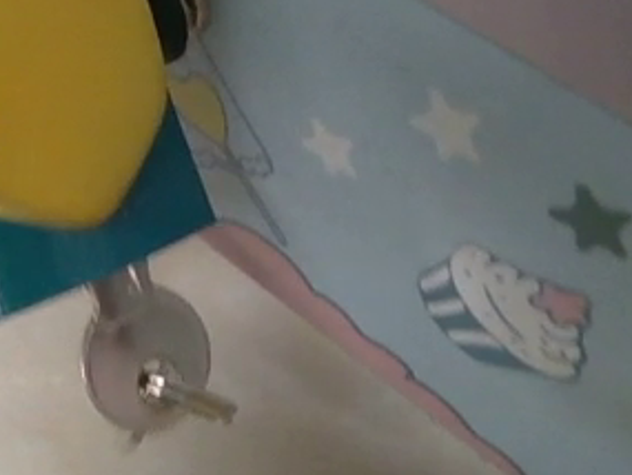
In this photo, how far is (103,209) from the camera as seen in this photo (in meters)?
0.075

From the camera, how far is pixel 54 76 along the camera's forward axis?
63 mm

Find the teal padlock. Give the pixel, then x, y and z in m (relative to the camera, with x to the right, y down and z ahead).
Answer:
[74, 247], at (-0.022, 0.001, 0.077)

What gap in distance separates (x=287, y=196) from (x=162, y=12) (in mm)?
30

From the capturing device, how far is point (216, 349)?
0.513ft

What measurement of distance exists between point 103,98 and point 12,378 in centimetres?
9.6

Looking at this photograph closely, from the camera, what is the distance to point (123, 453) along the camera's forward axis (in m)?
0.149

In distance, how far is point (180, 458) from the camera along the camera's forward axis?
150mm

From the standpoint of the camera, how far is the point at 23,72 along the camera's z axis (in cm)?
6.0

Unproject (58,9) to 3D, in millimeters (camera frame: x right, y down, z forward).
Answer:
(-19, -16, 61)

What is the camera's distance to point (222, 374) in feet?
0.510

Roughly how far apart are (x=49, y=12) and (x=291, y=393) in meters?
0.106

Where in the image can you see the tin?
(546, 187)

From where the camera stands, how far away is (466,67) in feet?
0.242

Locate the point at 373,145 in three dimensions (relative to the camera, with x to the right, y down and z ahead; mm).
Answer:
(5, -9, 87)
